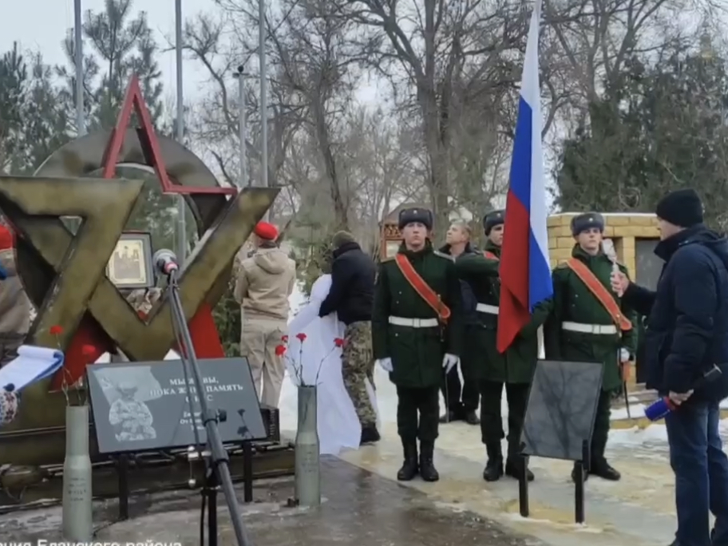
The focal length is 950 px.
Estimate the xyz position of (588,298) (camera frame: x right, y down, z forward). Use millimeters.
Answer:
(1547, 174, 6677)

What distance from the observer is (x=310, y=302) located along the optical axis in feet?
27.8

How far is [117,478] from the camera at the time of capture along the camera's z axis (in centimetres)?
606

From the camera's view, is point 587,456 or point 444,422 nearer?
point 587,456

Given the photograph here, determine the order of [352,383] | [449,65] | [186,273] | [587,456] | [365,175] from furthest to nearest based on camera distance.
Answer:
[365,175] → [449,65] → [352,383] → [186,273] → [587,456]

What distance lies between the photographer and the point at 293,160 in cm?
2966

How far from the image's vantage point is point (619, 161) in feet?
66.0

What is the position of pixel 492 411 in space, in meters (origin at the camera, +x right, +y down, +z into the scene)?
(0.92, 0.99, 6.87)

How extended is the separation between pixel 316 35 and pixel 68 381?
15.8m

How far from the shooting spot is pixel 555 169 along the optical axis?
22.8m

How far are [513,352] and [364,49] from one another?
52.4ft

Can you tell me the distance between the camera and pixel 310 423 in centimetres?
598

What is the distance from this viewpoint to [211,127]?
2450cm

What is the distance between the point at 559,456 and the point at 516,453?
0.89m

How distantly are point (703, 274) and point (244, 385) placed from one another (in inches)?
101

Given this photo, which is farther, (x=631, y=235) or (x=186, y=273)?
(x=631, y=235)

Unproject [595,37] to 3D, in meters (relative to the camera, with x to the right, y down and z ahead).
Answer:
(5.72, -5.86, 24.02)

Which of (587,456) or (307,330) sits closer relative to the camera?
(587,456)

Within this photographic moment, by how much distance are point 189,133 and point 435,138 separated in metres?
7.29

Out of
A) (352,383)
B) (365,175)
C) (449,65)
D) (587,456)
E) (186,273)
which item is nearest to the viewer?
(587,456)

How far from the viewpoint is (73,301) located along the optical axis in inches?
244

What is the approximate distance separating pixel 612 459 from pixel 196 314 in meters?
3.41

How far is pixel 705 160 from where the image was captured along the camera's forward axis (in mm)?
19962
